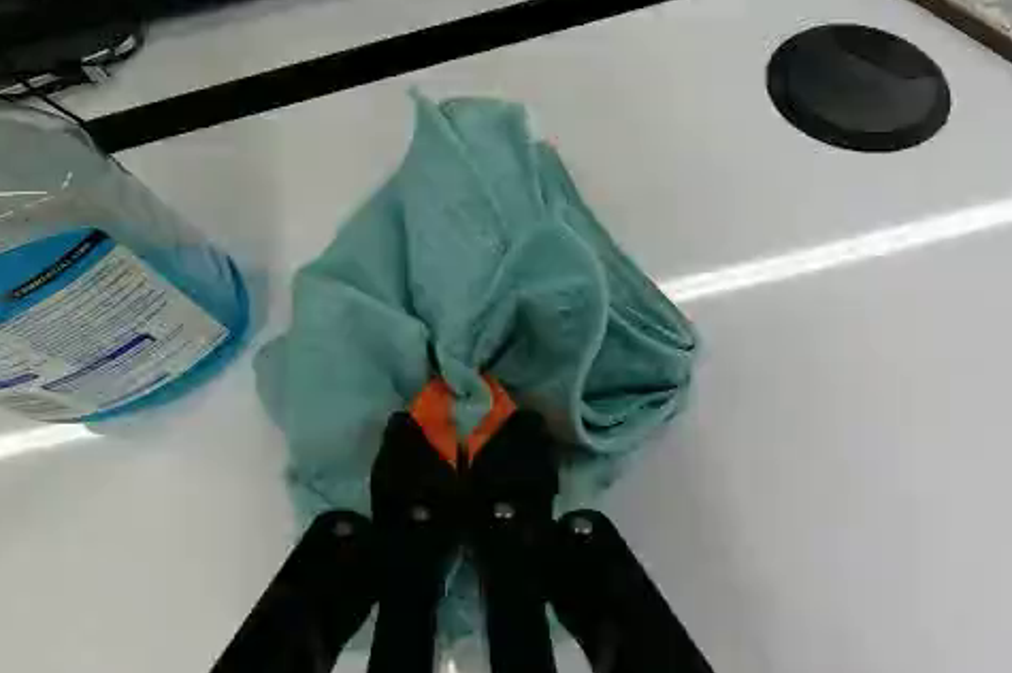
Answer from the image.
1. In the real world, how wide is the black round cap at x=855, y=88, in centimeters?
The black round cap at x=855, y=88: about 9 centimeters.
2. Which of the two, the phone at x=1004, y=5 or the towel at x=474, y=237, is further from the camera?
It's the phone.
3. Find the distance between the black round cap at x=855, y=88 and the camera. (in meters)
I'd say 0.27 meters.
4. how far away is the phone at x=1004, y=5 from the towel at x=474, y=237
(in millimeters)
Around 349 millimeters, point to point.
